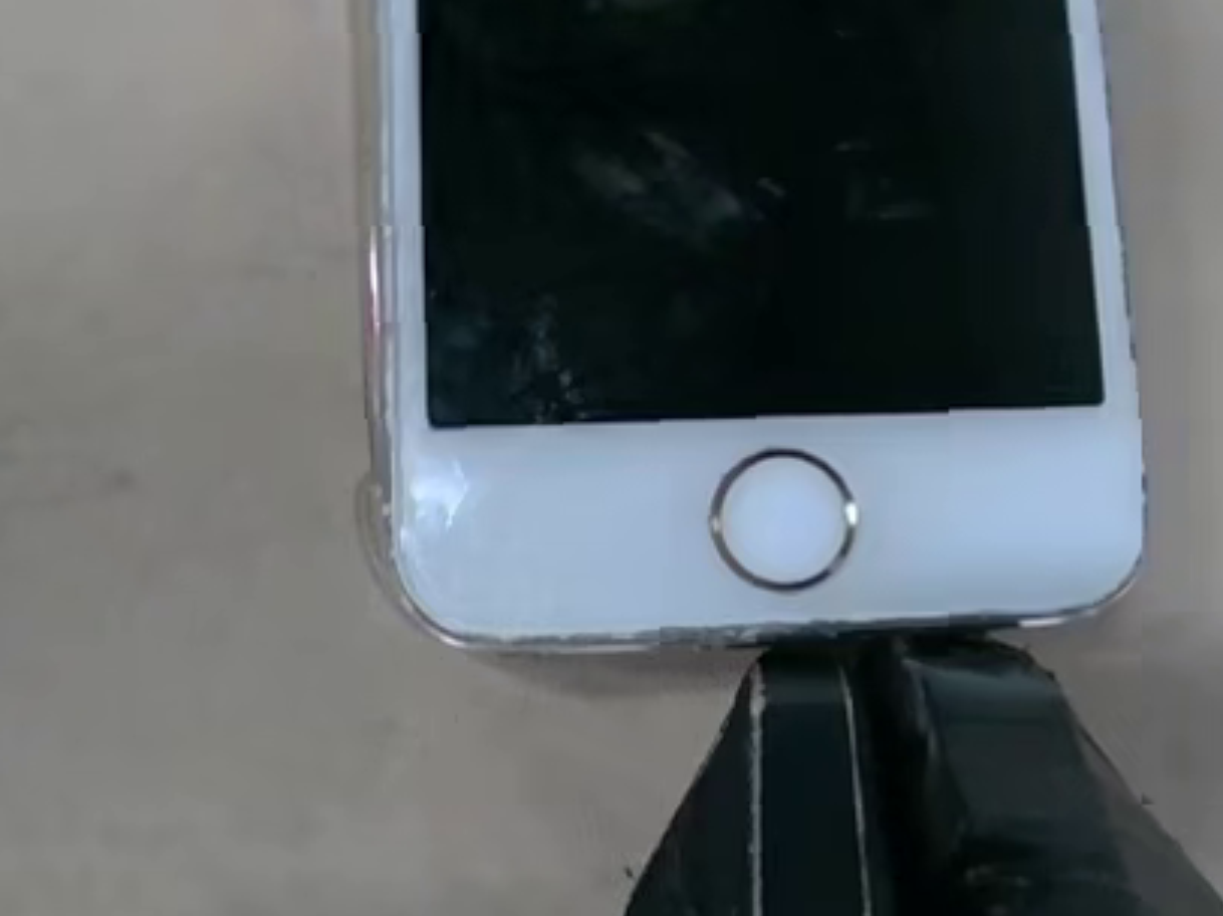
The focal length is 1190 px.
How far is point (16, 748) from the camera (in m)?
0.093
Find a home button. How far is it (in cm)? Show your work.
Pixel: (784, 519)
Opposite edges: (732, 469), (834, 571)
Size in the image = √((834 - 732)² + (571 - 469)²) = 144 px
True size ≈ 1.1 cm
Depth = focal length · true size / size in the image = 1190 · 1.1 / 144 = 9.1 cm
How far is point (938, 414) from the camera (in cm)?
8.9
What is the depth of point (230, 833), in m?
0.094
